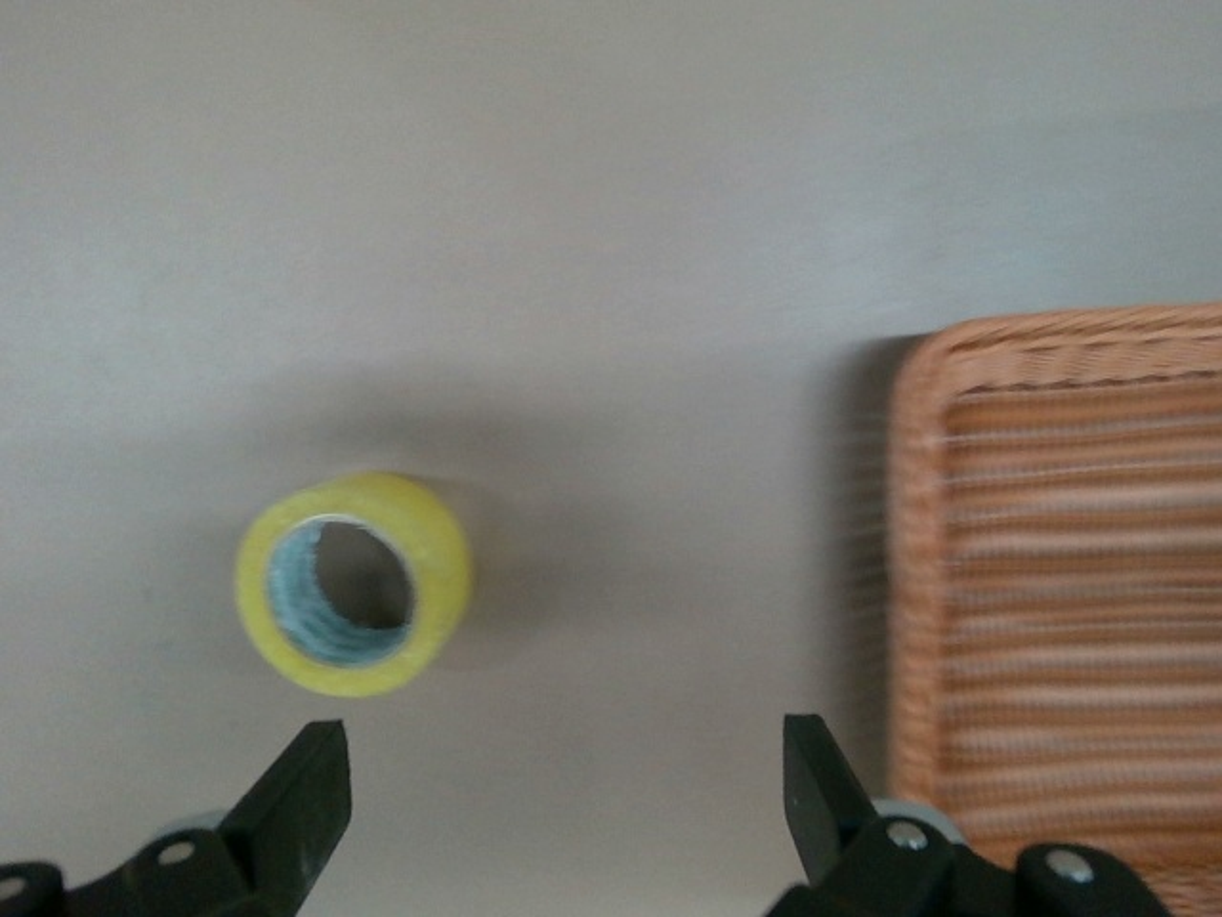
**Not the length, the width: how wide is the tape at <340, 658>? Roughly is fine. Tell me briefly.**
Around 11 cm, I'd say.

